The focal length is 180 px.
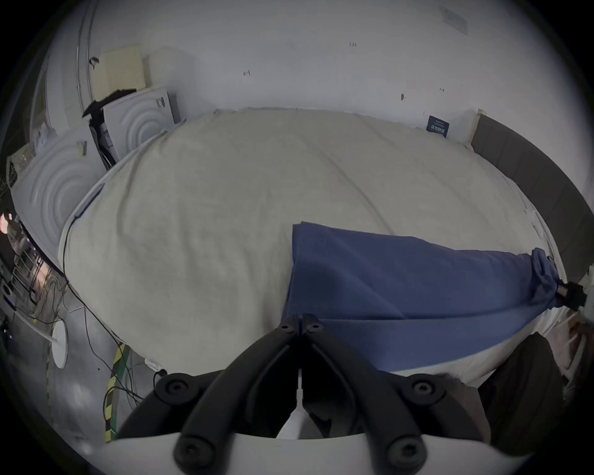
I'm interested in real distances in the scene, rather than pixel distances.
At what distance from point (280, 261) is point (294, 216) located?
2.77 inches

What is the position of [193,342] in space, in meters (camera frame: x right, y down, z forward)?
(-0.097, 0.097, 0.128)

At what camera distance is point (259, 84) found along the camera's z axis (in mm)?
825

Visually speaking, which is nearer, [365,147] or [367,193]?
[367,193]

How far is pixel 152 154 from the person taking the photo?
431mm

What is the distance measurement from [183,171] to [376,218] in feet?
1.29

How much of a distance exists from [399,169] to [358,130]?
0.929 ft

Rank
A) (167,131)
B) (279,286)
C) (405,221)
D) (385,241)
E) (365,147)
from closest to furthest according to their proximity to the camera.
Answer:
1. (279,286)
2. (385,241)
3. (405,221)
4. (365,147)
5. (167,131)

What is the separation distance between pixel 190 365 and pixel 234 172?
0.30 m

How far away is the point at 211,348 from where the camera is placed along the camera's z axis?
0.415ft

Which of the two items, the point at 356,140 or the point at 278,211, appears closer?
the point at 278,211

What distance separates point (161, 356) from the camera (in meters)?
0.11

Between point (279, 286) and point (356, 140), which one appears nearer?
point (279, 286)

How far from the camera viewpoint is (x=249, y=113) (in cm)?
72.5

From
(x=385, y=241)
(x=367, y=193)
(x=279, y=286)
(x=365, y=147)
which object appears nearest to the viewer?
(x=279, y=286)

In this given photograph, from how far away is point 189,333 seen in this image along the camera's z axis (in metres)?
0.13

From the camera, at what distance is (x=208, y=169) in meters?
0.32

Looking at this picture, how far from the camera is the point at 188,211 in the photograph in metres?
0.24

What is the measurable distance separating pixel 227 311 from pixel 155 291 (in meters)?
0.10

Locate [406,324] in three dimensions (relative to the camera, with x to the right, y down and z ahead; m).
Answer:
(0.107, 0.085, 0.138)

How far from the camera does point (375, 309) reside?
150mm

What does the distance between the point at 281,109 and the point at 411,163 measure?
0.77 meters

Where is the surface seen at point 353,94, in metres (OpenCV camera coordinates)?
(0.342, -0.874, 0.800)
